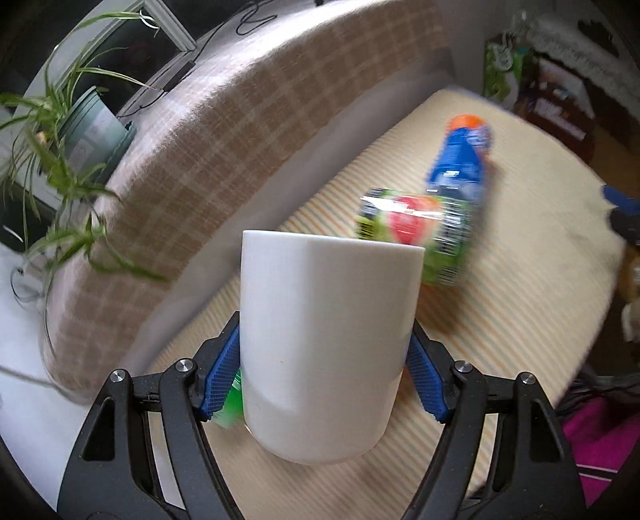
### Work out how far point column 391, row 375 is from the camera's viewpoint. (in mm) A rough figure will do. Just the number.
85

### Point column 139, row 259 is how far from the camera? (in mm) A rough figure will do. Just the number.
231

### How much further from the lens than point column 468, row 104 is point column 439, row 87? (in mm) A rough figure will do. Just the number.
48

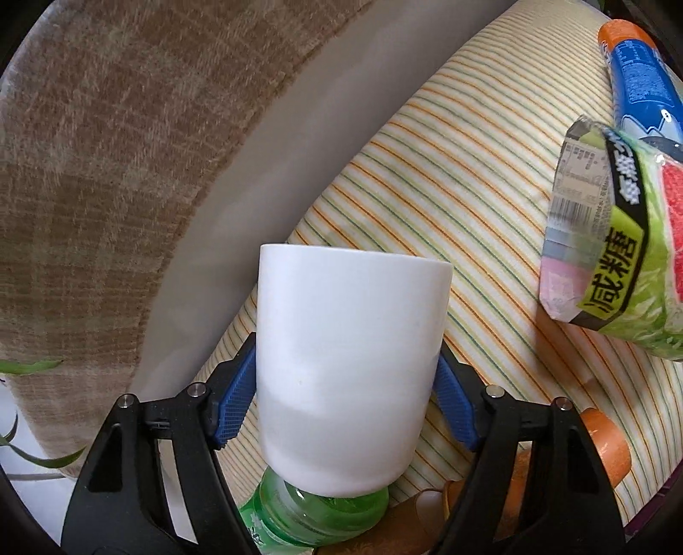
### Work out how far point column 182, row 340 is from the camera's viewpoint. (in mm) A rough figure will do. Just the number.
186

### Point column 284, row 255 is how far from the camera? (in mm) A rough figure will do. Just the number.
72

